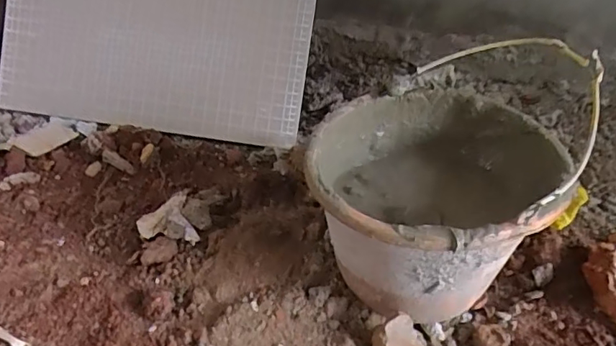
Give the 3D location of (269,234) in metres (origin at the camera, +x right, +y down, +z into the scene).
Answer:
(-0.052, 0.082, 0.691)

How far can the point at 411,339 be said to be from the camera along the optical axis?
57.2cm

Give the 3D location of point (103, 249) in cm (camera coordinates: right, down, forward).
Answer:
(-28.8, 10.8, 71.4)

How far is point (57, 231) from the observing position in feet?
2.420

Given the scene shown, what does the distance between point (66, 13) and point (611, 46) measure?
107.7cm

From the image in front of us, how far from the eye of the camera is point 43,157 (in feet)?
2.842

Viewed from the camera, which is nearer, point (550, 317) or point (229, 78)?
point (550, 317)

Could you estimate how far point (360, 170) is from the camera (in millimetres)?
667

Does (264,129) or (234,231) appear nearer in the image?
(234,231)

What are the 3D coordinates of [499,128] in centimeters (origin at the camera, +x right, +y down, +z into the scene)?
(23.6, -5.5, 64.1)

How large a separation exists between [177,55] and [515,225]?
72.5cm

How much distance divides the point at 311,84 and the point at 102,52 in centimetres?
43.3

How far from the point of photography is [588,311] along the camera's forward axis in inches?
25.35

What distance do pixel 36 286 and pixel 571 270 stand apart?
2.273ft

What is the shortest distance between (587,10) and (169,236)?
850 mm

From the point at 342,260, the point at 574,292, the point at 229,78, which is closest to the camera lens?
the point at 342,260

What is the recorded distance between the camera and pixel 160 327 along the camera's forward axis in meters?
0.614

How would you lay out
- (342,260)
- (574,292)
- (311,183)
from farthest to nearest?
1. (574,292)
2. (342,260)
3. (311,183)

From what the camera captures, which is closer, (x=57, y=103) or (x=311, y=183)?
(x=311, y=183)

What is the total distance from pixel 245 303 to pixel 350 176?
0.666 ft

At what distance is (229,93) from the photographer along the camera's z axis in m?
0.969

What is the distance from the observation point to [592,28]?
3.313 feet

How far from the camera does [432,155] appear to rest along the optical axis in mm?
682
